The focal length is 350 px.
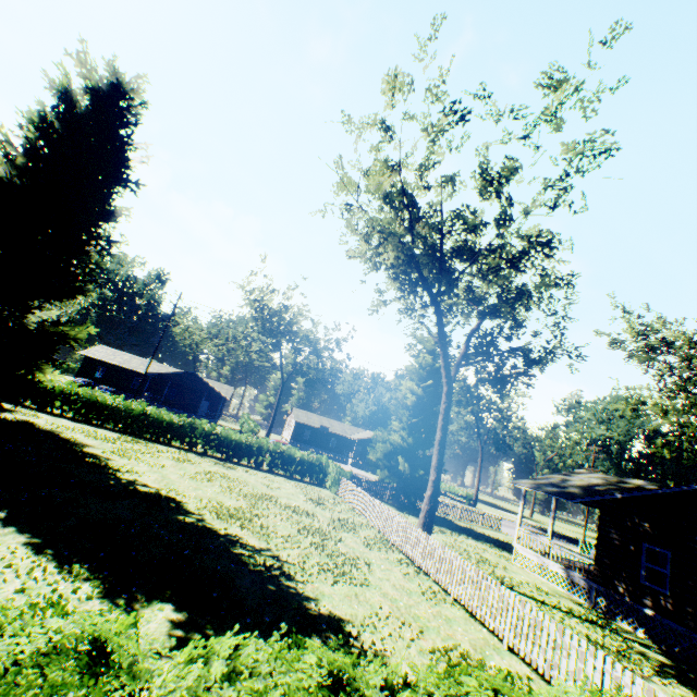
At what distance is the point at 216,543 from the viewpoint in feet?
34.3

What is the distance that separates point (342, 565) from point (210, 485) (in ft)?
28.2

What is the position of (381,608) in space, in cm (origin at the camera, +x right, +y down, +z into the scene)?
(91, 711, 954)

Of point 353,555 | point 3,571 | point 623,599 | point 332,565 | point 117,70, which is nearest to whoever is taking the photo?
point 3,571

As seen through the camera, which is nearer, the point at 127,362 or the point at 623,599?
the point at 623,599

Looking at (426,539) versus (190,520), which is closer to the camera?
(190,520)

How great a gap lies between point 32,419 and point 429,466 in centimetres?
2687

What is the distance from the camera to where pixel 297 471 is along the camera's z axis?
27.6 meters

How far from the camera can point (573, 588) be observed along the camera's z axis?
1736 centimetres

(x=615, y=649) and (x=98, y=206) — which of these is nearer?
(x=615, y=649)

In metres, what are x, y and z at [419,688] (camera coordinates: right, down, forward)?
(0.78, 3.72, 3.81)

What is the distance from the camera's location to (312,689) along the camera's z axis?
3338mm

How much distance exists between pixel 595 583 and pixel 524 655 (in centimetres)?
1022

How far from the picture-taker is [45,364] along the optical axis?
19438 millimetres

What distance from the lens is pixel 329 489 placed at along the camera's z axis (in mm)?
26703

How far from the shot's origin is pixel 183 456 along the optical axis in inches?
866

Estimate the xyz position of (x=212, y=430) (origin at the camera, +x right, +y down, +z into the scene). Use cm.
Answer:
(-1020, 619, 2622)

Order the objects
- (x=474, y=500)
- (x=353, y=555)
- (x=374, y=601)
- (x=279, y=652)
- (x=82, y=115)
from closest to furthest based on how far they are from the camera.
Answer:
(x=279, y=652), (x=374, y=601), (x=353, y=555), (x=82, y=115), (x=474, y=500)

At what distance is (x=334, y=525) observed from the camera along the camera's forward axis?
16.6 meters

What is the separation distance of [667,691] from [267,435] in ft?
133

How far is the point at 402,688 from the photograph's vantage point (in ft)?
12.5

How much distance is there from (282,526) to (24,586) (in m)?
9.19

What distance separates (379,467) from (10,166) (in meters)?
30.0
